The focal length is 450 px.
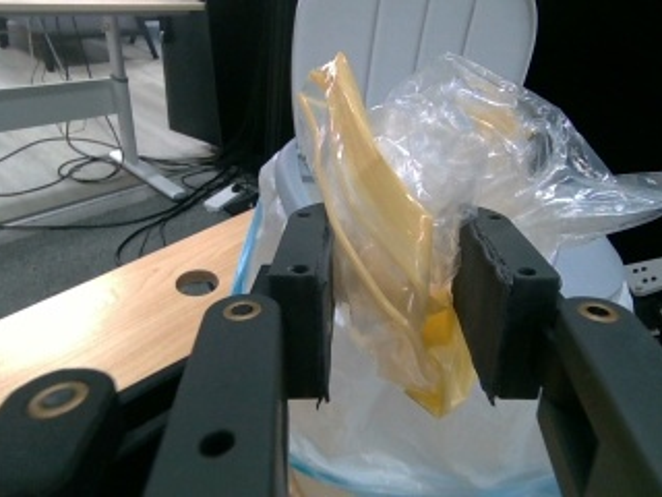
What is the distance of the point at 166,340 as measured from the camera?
1.555 feet

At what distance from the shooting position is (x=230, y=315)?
7.6 cm

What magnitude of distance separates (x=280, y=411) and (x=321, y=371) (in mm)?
30

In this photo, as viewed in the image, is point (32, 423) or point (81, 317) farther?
point (81, 317)

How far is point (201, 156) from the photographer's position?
2.24 metres

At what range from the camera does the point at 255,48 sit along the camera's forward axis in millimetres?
1713

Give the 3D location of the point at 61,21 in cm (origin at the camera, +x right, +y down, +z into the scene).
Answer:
(-173.9, -146.7, 303.2)

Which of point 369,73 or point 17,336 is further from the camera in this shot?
point 17,336

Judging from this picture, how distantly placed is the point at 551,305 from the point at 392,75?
24.3cm

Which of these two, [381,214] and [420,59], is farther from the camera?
[420,59]

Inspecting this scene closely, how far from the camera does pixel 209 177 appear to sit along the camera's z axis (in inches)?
81.62

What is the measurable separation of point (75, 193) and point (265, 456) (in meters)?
2.07

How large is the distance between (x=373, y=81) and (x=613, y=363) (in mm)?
258

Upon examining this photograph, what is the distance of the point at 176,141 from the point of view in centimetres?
235.3

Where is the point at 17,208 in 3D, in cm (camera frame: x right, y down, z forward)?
(-114.5, -14.8, 173.1)

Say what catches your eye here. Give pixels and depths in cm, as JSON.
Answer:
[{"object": "crinkly yellow plastic bag", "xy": [394, 208], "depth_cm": 10.4}]

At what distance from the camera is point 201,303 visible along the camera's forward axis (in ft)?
1.73

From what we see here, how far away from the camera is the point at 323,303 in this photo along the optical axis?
0.282ft
